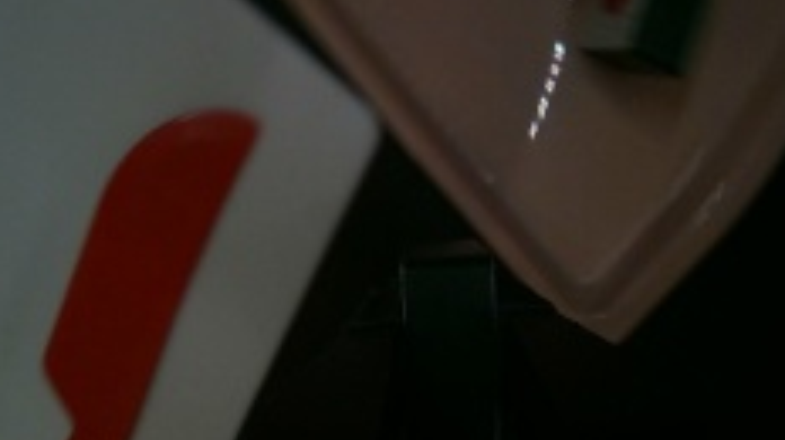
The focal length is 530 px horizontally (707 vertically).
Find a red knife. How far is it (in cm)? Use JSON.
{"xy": [157, 214], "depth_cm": 20.1}
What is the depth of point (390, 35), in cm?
19.2
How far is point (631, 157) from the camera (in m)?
0.20
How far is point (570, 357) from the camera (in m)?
0.10
